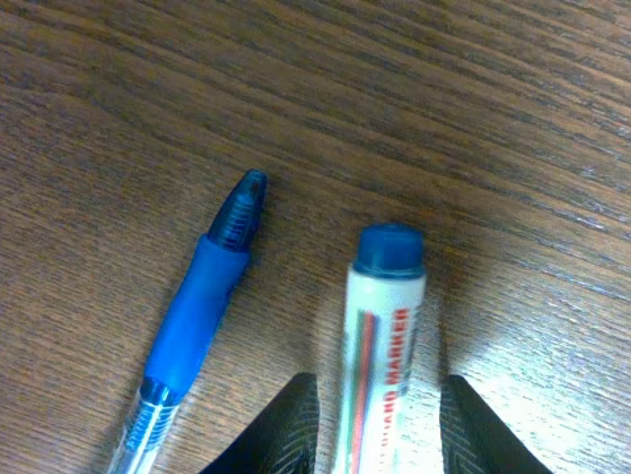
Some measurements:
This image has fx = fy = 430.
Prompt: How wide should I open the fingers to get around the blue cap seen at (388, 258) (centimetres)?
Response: 1.3cm.

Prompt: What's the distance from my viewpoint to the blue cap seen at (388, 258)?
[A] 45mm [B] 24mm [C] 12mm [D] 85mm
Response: [D]

